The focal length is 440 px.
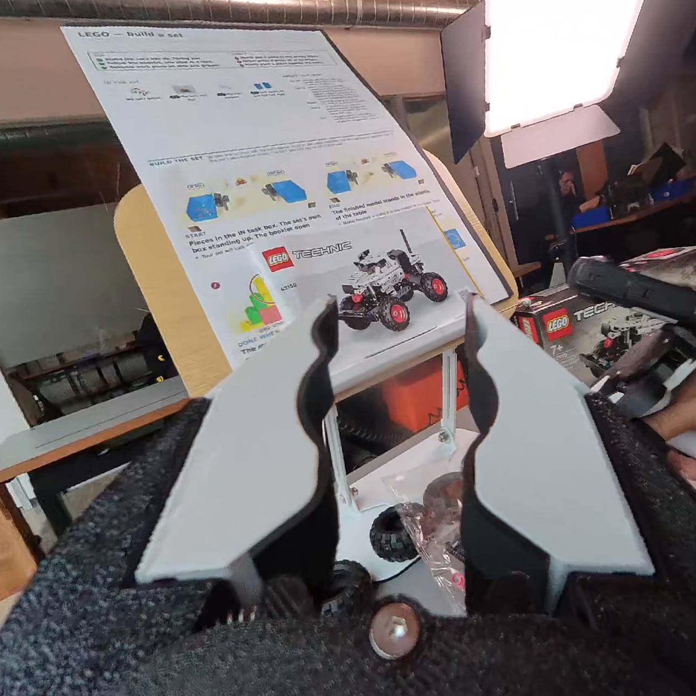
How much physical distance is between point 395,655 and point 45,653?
0.042 metres

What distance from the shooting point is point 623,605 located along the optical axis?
53 millimetres

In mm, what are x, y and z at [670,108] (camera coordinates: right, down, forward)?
(3609, -2679, 4392)

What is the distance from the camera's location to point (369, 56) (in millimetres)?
4173

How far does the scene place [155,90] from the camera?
0.456 metres

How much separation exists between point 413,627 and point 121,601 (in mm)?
39

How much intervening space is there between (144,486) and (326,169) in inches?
16.66

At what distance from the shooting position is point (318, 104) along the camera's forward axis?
0.498 meters

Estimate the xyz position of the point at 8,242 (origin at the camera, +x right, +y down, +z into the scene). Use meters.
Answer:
(-2.155, -0.695, 3.268)

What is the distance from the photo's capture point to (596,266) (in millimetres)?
290

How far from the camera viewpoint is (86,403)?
3617mm

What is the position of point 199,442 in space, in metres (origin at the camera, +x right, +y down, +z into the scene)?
(-0.026, 0.017, 0.087)

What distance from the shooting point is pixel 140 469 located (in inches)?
3.28

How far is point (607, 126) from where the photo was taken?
24.36 inches

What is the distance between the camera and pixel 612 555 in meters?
0.059
